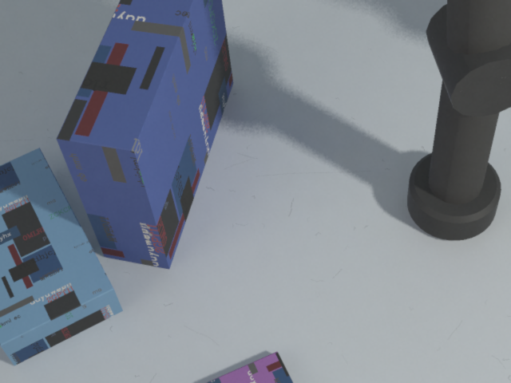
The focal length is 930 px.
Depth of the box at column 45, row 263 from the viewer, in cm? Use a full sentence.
The camera is separated from the box at column 45, row 263 by 74.4 centimetres.
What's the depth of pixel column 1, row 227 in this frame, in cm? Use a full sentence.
Measured from the camera, pixel column 1, row 227 is 76.7 centimetres away.
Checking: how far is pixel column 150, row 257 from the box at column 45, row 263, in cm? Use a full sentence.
The estimated distance from the box at column 45, row 263 to pixel column 150, row 257 is 8.5 centimetres.
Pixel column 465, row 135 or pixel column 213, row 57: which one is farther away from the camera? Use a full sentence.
When pixel column 465, row 135 and pixel column 213, row 57 are compared by camera distance, the farther is pixel column 213, row 57.
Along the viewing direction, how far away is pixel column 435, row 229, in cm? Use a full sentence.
The camera sees pixel column 435, row 229 at a depth of 76.3 centimetres.
